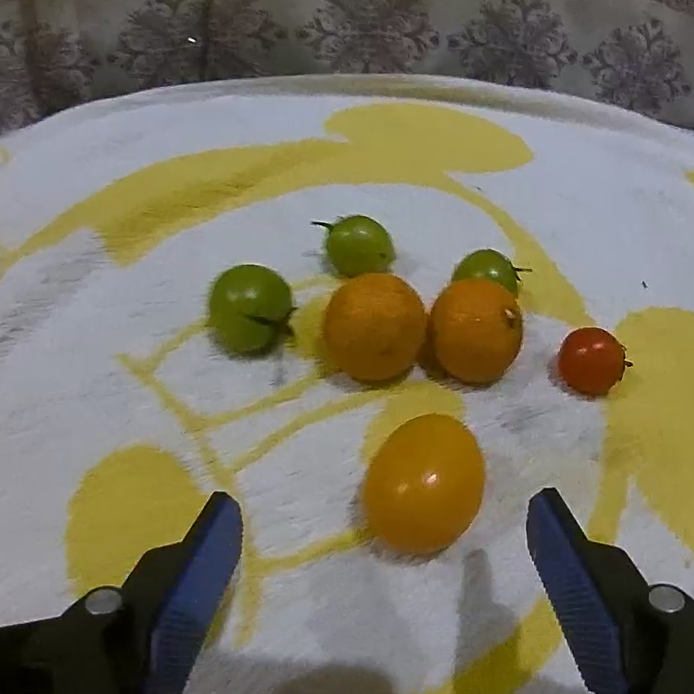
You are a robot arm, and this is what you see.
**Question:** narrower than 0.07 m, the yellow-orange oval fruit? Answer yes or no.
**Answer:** yes

